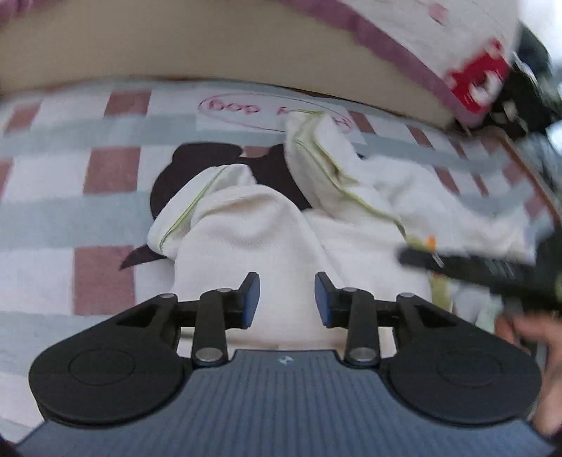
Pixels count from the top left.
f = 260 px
Between point (x=100, y=129) and point (x=161, y=269), which is nearer the lens?
Answer: Point (x=161, y=269), by the look of it.
From this vantage point, how far off is point (x=405, y=184)?
Answer: The camera is 370 mm from point (x=405, y=184).
Depth estimate for point (x=365, y=328), please.
Answer: It's 73 mm away.
What is the depth value of point (x=173, y=71)?
Answer: It's about 383 mm away.
Distance of point (x=393, y=181) from camera < 550 mm?
Answer: Yes
